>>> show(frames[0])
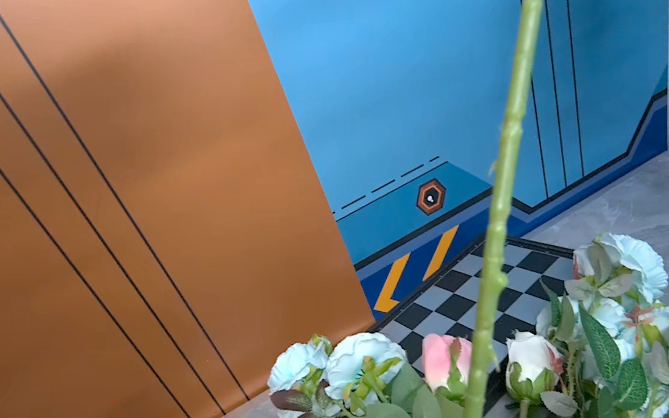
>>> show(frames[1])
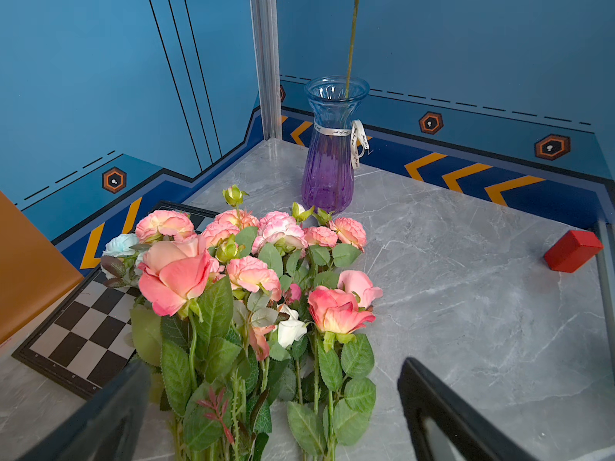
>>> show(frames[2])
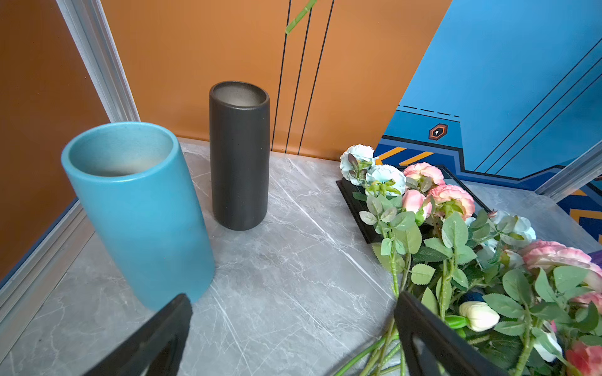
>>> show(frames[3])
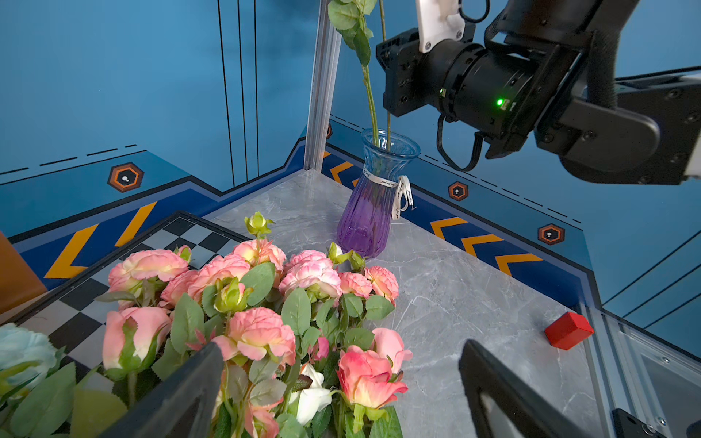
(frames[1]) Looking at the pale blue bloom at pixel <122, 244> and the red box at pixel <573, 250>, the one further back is the red box.
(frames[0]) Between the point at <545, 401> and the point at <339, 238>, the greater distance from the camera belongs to the point at <339, 238>.
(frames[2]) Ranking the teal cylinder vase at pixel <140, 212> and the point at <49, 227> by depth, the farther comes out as the point at <49, 227>.
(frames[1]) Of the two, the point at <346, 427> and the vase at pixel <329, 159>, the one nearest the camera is the point at <346, 427>.
